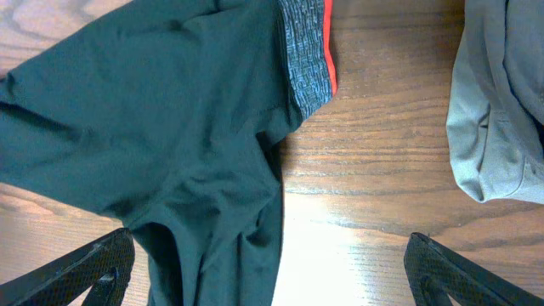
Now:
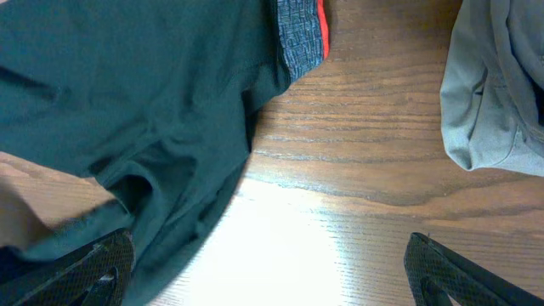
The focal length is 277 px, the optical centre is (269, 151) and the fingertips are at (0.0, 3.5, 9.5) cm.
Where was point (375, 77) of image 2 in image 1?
[382, 113]
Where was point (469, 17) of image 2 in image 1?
[468, 58]
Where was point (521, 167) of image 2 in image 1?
[533, 198]
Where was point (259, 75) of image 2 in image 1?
[272, 117]
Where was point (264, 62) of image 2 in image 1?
[277, 105]
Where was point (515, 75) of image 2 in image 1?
[516, 112]
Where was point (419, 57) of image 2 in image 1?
[423, 92]
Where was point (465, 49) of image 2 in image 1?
[467, 86]
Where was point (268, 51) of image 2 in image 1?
[280, 94]
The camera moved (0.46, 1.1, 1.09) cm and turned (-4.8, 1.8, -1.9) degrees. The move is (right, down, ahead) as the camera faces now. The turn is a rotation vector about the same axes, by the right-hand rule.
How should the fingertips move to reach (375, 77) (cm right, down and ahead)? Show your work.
In image 1: (382, 113)
Lens distortion: small
Without the rotation = (382, 113) rotated by (4.8, -1.8, 1.9) degrees = (375, 93)
Shift in y = 93 - 77 = 16 px
Pixels from centre = 93 - 151 = -58 px
Depth = (focal length · move down - pixels from centre · move ahead) / shift = (277 · 1.1 - (-58) · 1.09) / 16 = (304.7 - (-63.22)) / 16 = 367.92 / 16 = 23.0 cm
Right of the camera = (x - centre x) · depth / focal length = (375 - 269) · 23.0 / 277 = 8.8 cm
Down from the camera = (y - centre y) · depth / focal length = (77 - 151) · 23.0 / 277 = -6.1 cm
Offset = (right, down, depth) - fingertips = (8.8, -6.1, 23.0) - (0.0, 3.5, 9.5) = (8.8, -9.6, 13.5) cm
Between the fingers? no
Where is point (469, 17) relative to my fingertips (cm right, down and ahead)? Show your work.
In image 1: (468, 58)
Lens distortion: small
Without the rotation = (468, 58) rotated by (4.8, -1.8, 1.9) degrees = (464, 40)
Shift in y = 40 - 17 = 23 px
Pixels from centre = 40 - 151 = -111 px
Depth = (focal length · move down - pixels from centre · move ahead) / shift = (277 · 1.1 - (-111) · 1.09) / 23 = (304.7 - (-120.99)) / 23 = 425.69 / 23 = 18.5 cm
Right of the camera ≈ 13.6 cm
Down from the camera ≈ -9.1 cm
Offset = (right, down, depth) - fingertips = (13.6, -9.1, 18.5) - (0.0, 3.5, 9.5) = (13.6, -12.6, 9.0) cm
Between the fingers? no
